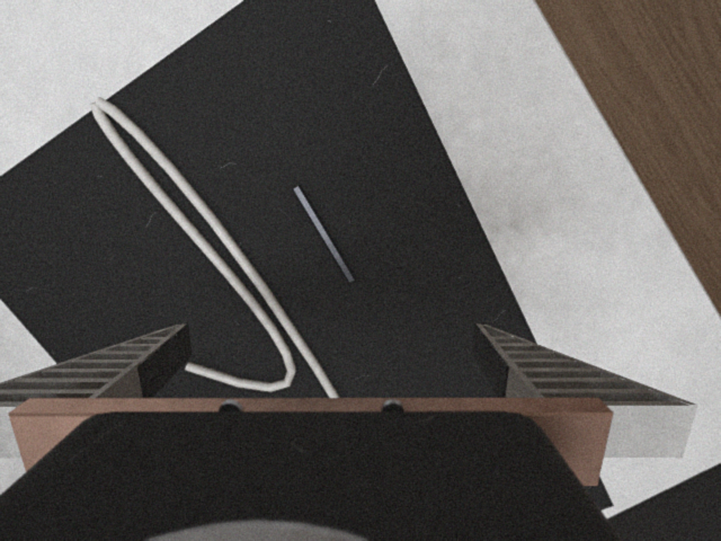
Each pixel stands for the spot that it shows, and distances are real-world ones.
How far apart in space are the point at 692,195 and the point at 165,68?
3.602 ft

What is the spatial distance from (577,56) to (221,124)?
87.1 centimetres

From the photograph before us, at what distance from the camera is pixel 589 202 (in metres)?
0.207

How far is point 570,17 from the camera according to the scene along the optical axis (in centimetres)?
74.4

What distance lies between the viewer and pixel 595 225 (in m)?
0.211

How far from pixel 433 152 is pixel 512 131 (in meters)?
0.045

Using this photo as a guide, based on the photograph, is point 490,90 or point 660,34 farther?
point 660,34

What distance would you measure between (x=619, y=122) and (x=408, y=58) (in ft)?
2.795

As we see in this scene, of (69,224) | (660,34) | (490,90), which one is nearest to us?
(490,90)

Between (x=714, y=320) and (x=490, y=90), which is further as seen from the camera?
(x=714, y=320)

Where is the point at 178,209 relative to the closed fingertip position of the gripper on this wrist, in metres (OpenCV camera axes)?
(-0.098, -0.062, 0.083)

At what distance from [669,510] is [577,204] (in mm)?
454

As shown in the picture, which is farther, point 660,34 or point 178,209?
point 660,34

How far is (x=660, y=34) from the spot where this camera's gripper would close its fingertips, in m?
1.034

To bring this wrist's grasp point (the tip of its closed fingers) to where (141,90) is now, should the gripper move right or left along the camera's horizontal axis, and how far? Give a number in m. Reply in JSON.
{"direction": "left", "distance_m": 0.111}

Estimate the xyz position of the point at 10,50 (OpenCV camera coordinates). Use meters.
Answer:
(-0.193, -0.122, 0.195)

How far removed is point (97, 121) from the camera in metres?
0.196

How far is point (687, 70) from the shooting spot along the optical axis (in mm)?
763

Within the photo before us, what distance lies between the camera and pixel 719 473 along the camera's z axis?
16.38 inches

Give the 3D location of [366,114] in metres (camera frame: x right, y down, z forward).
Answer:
(0.003, -0.086, 0.195)

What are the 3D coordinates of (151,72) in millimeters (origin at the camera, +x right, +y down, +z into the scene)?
(-114, -108, 193)

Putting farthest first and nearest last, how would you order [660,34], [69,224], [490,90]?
[660,34] → [69,224] → [490,90]

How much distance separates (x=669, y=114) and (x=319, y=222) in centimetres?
97.3

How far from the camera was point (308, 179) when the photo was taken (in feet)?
0.677

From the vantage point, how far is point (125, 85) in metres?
0.198

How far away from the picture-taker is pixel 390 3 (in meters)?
0.183
